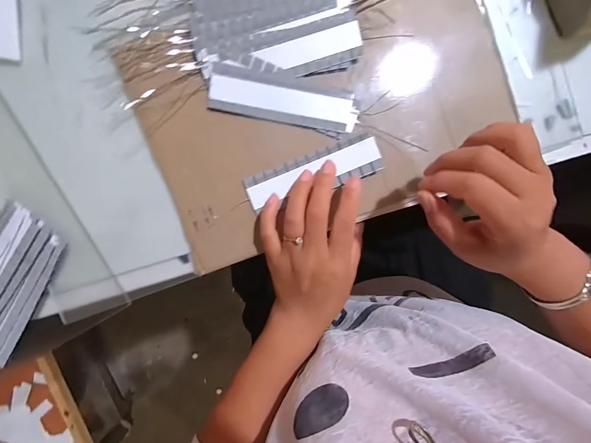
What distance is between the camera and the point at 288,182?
0.942 ft

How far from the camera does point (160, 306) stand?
1.068 meters

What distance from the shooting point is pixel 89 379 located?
100.5 cm

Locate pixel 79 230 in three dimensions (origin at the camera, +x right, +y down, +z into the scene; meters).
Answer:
(-0.203, 0.009, 0.286)

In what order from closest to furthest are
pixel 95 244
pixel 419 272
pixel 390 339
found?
1. pixel 390 339
2. pixel 95 244
3. pixel 419 272

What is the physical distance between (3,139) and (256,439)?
0.361 metres

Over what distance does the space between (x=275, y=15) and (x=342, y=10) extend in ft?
0.195

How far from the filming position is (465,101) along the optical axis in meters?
0.286

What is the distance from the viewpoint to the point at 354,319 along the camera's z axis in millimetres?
323

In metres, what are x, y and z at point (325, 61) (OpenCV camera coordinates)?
(0.028, -0.146, 0.277)

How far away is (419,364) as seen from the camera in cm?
23.5

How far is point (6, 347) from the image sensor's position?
281 mm

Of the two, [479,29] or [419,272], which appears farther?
[419,272]

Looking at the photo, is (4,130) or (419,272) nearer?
(4,130)

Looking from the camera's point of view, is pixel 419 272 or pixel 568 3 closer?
pixel 568 3

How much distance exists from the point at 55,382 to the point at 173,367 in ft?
1.486

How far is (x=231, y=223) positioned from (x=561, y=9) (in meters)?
0.361

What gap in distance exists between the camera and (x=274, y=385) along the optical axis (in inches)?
11.48

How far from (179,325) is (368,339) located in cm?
99.7

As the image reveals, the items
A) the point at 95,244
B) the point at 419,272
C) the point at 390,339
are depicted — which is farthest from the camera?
the point at 419,272

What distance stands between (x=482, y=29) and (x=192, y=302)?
1.107 meters

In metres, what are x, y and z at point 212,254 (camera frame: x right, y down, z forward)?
(-0.080, 0.032, 0.293)

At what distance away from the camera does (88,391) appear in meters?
1.005
